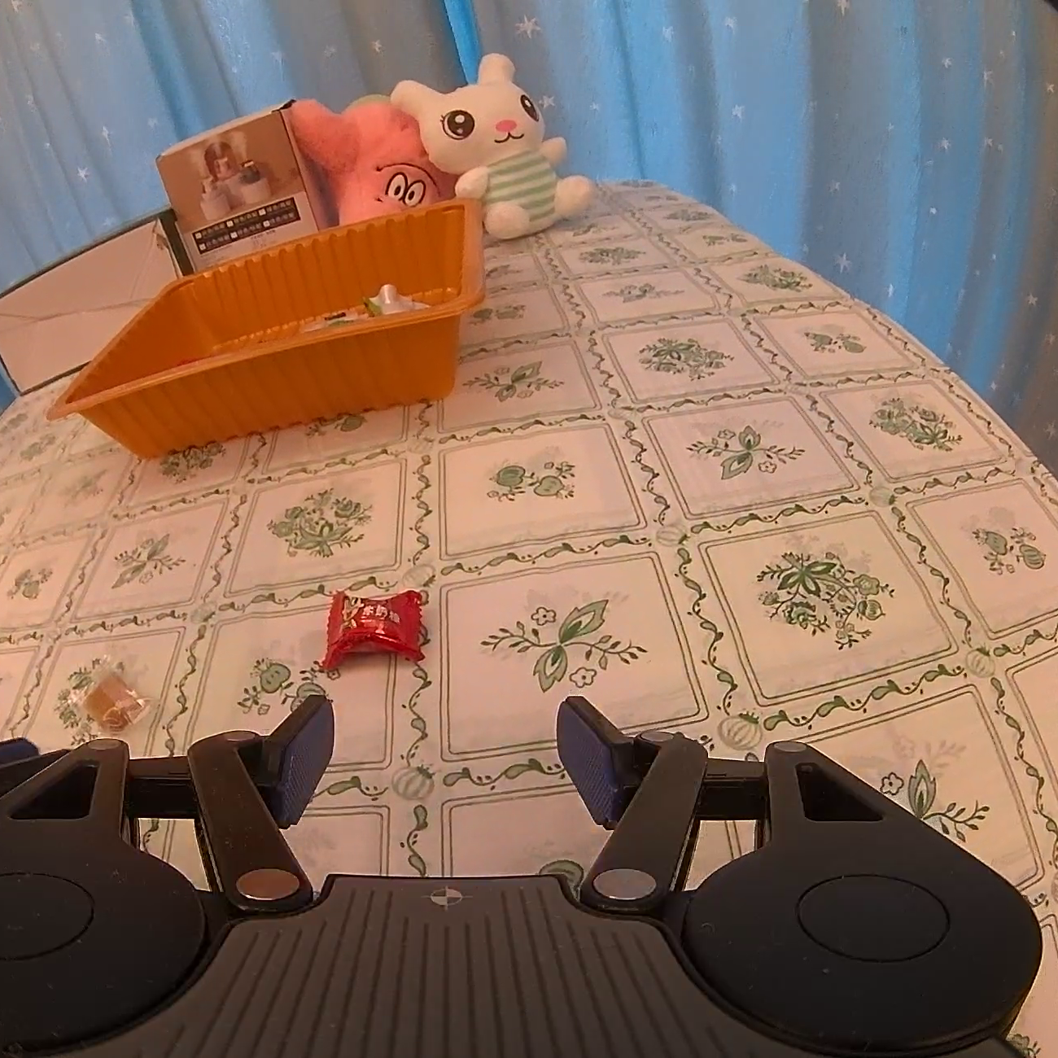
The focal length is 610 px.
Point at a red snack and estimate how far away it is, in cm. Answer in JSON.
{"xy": [363, 626], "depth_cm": 21.6}
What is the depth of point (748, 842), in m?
0.138
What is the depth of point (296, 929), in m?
0.050
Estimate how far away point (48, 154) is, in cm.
69.7
